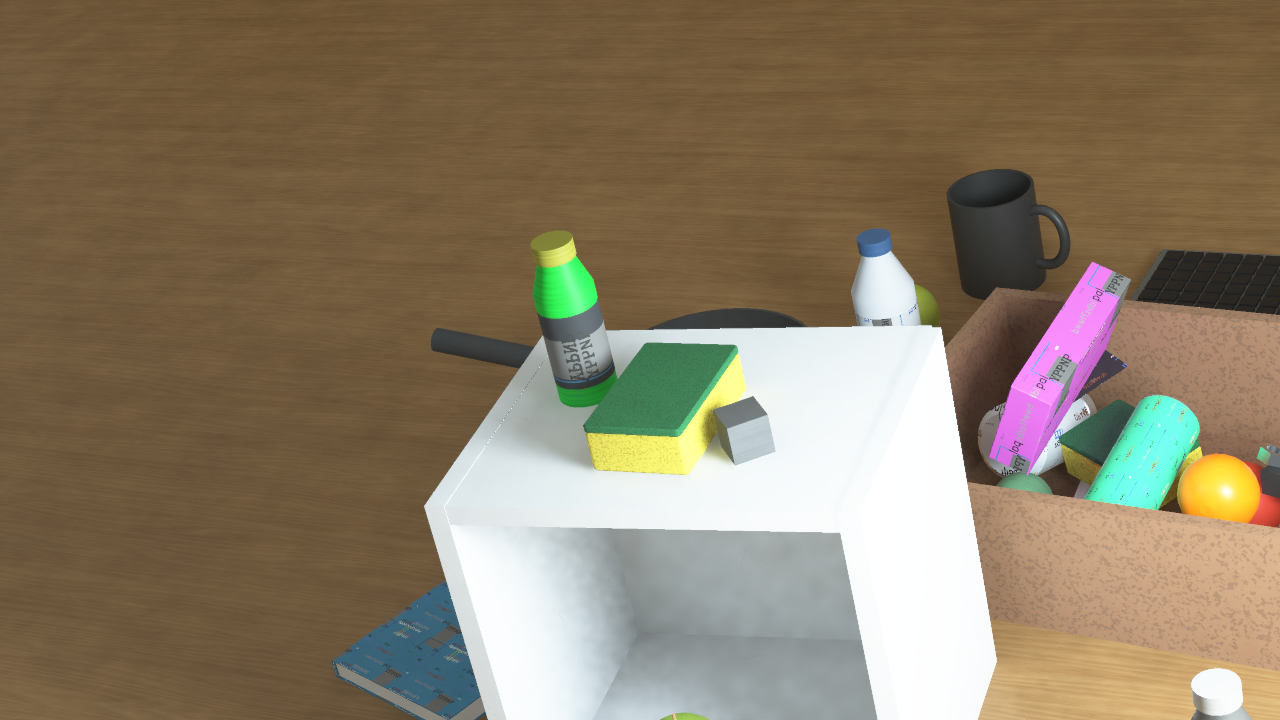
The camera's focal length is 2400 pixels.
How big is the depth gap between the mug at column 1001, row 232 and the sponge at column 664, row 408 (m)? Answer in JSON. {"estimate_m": 0.68}
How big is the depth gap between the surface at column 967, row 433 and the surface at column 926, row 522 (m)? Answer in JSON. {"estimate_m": 0.39}
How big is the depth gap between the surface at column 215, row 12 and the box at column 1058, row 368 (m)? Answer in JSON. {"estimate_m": 1.68}
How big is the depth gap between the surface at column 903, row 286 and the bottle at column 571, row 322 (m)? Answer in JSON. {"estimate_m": 0.45}
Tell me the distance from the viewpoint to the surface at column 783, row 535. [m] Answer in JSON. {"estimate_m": 1.84}
